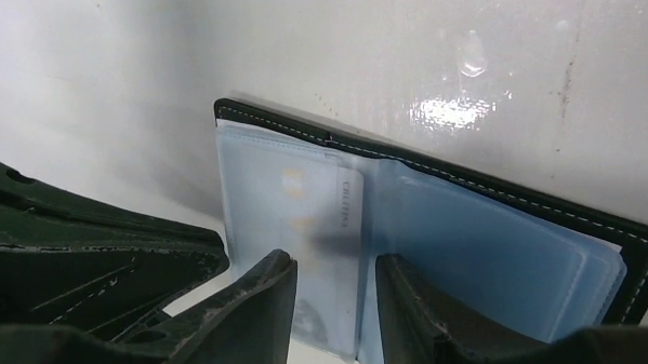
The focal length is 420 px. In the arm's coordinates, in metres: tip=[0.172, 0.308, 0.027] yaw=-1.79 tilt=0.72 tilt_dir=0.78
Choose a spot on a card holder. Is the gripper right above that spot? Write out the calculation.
Card holder: at (549, 266)
Going straight down, the gripper lands at: (356, 250)
Gap right in the image ~ 0.063 m
Gap up in the image ~ 0.020 m (measured parallel to the ground, though from here the point appears below the landing spot)
Image right, in the arm's axes = (cos(yaw), sin(yaw)) = (cos(-1.79), sin(-1.79)) = (-0.217, -0.976)
Image up, in the arm's axes = (-sin(yaw), cos(yaw)) = (0.976, -0.217)
Move = gap right * image right + gap up * image up = 0.063 * (-0.217, -0.976) + 0.020 * (0.976, -0.217) = (0.006, -0.066) m
Target = tip + move = (0.172, 0.308) + (0.006, -0.066) = (0.178, 0.242) m
Length of the move = sqrt(0.006**2 + (-0.066)**2) = 0.066 m
Lined up (within 0.02 m)? 0.066 >= 0.02, so no
